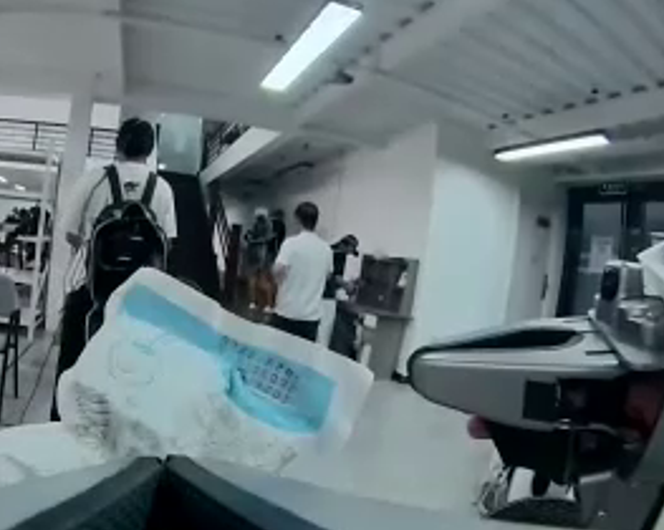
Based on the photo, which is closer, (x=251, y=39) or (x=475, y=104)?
(x=251, y=39)

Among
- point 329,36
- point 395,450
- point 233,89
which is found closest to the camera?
point 329,36

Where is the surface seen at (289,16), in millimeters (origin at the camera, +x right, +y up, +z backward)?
(-185, 1837, -2640)

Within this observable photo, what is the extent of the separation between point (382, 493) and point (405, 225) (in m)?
3.19

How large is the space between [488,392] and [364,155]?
17.839ft

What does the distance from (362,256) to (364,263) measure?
11.9 centimetres

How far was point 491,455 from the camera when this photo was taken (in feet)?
9.52

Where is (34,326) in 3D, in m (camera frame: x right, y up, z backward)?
(-2.741, -0.611, -2.820)

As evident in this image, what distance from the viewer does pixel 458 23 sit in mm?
2387

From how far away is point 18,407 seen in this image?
164.1 cm

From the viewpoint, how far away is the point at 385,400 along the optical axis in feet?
12.12

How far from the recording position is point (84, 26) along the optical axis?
7.817ft

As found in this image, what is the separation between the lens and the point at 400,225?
4.79m

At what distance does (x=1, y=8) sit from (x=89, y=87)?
164.9cm

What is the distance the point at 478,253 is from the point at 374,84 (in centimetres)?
229.7

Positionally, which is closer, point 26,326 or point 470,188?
point 26,326

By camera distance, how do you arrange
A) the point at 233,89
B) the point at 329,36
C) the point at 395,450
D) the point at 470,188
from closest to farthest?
the point at 329,36 < the point at 395,450 < the point at 233,89 < the point at 470,188

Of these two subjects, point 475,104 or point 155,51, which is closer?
point 155,51

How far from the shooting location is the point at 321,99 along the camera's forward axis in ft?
13.23

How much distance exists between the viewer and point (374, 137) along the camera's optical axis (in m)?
5.13

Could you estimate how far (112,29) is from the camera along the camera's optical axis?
2330 mm

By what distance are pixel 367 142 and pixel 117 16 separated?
3.52m

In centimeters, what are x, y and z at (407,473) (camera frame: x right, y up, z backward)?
(54.8, -127.8, -239.0)
